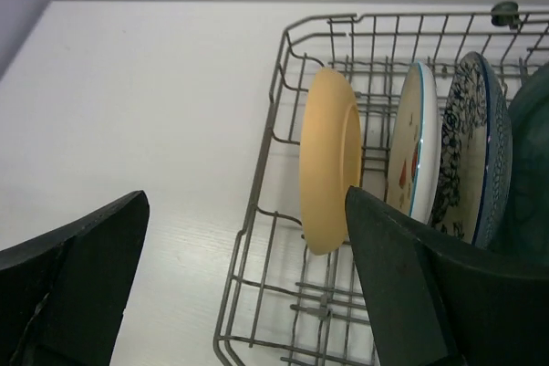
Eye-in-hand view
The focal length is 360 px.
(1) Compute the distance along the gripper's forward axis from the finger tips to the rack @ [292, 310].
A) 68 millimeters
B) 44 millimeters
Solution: B)
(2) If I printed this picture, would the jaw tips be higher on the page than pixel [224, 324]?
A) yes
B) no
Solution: A)
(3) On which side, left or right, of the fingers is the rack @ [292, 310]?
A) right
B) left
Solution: A)
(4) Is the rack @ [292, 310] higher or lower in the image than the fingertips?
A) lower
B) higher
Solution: A)
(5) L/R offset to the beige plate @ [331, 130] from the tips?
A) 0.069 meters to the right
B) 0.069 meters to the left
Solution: A)
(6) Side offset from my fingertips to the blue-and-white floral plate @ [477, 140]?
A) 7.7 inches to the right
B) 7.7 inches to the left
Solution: A)
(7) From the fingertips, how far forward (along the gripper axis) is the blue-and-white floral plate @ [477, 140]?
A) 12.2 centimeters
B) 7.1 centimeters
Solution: A)
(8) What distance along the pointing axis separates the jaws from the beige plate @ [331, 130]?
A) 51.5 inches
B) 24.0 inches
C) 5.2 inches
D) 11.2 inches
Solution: C)
